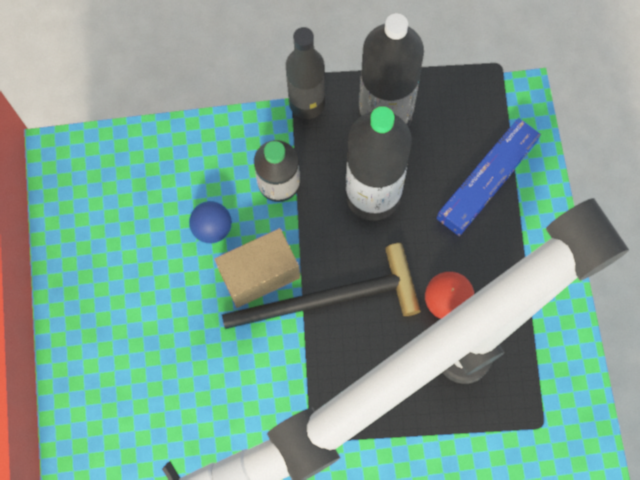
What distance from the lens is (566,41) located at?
2.418m

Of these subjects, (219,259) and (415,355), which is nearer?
(415,355)

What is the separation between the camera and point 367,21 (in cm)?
243.8

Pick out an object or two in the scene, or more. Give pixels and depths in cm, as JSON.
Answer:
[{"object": "bottle", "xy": [277, 170], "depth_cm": 156.8}, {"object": "hammer", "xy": [337, 295], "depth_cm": 160.2}]

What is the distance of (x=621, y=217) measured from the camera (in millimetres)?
2295

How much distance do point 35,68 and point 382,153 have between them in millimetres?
1270

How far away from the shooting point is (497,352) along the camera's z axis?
146.1 centimetres

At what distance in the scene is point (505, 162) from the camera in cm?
164.8

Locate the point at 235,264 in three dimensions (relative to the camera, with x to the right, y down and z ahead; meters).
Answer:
(-0.127, 0.037, 1.565)

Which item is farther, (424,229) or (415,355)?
(424,229)

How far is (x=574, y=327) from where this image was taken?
1.611 metres

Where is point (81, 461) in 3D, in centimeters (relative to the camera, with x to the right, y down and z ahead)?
(-35.6, 33.1, 156.0)

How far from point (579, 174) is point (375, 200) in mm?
909

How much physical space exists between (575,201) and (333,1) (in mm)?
728

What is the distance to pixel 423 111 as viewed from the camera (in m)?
1.714

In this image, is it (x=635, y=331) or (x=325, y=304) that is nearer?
(x=325, y=304)

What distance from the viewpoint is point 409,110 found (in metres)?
1.622

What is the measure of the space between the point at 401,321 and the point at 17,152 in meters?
0.660
